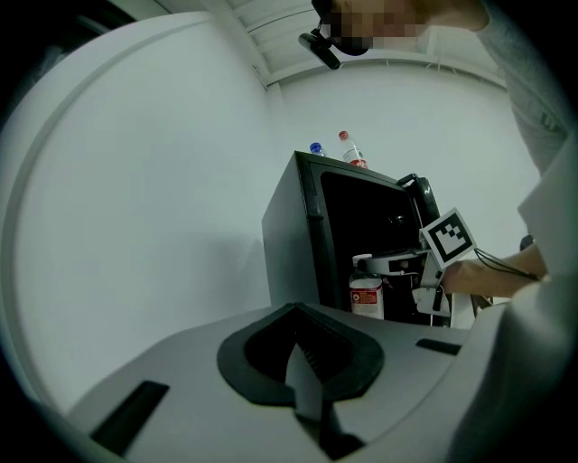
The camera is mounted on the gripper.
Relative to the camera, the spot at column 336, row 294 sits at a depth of 6.3 inches.
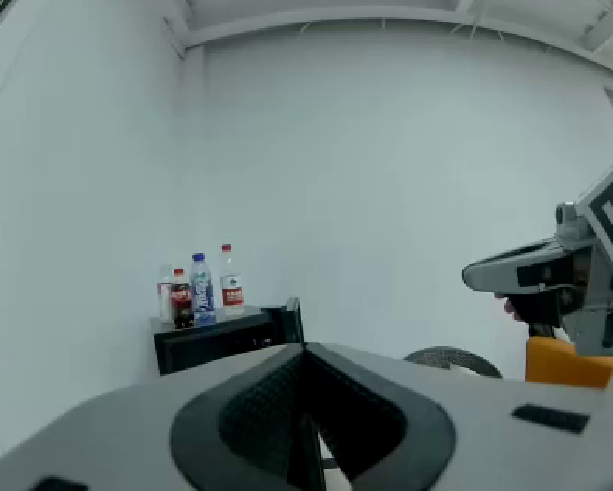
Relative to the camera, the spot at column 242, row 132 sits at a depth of 47.1 inches.
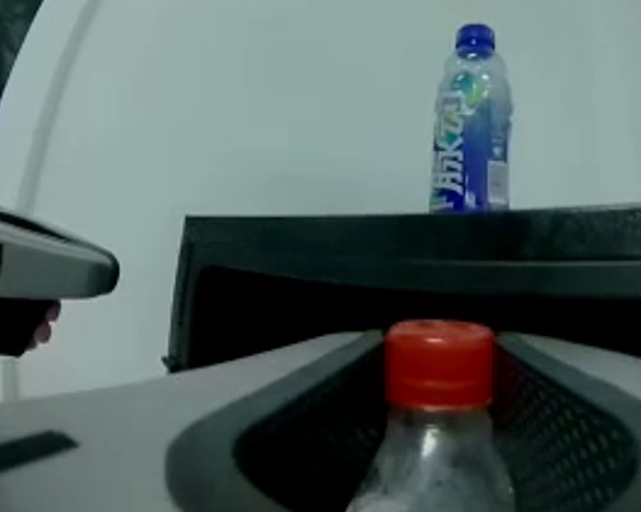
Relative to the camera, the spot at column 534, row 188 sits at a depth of 23.8 inches.
